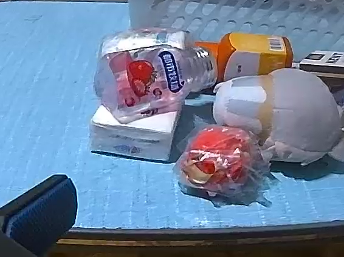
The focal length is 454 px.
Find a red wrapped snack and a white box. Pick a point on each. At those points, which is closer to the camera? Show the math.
Red wrapped snack: at (220, 161), depth ≈ 25.1 cm
White box: at (135, 134), depth ≈ 27.8 cm
Compare the depths: 25.1 < 27.8
Closer to the camera: red wrapped snack
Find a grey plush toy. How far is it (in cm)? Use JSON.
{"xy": [287, 116], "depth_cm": 27.6}
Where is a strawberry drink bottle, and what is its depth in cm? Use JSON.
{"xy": [153, 74], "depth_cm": 28.4}
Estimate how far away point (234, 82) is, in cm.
29.1
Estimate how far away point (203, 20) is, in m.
0.426
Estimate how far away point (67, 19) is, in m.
0.496
